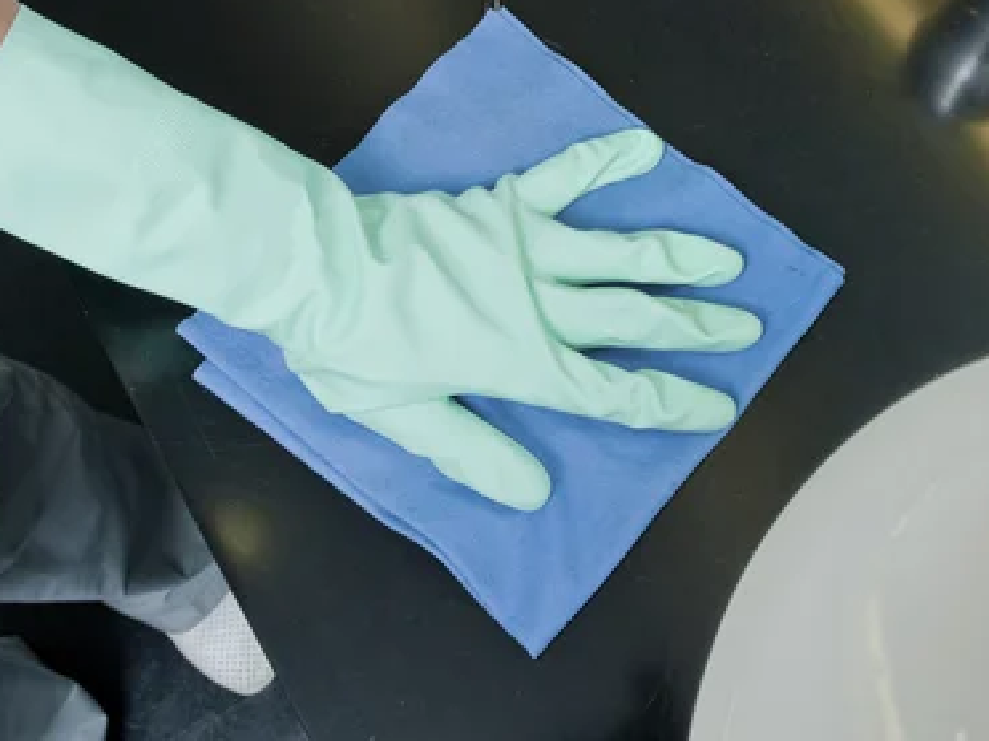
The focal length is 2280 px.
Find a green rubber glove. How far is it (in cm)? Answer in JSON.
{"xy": [344, 258], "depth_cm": 89.2}
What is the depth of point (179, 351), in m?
0.897
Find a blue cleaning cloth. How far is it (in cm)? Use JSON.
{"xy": [580, 458], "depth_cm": 85.3}
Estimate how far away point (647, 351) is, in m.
0.871
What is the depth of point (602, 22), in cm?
92.2
